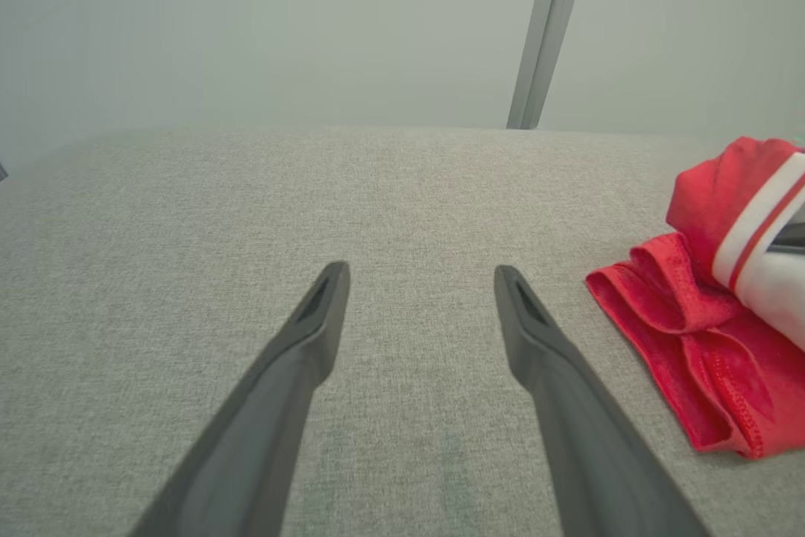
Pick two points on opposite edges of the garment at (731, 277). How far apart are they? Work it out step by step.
Real size ≈ 13.6 cm
Edges: (723, 153), (743, 454)
Size in pixels = √((743 - 723)² + (454 - 153)²) = 302 px
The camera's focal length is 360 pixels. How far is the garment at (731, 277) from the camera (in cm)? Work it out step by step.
Depth = focal length · real size / size in pixels = 360 · 13.6 / 302 = 16.2 cm
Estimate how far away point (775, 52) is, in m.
0.650
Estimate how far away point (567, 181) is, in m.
0.298
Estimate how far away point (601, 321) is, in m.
0.193
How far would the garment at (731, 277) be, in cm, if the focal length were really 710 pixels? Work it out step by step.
Depth = focal length · real size / size in pixels = 710 · 13.6 / 302 = 32.0 cm
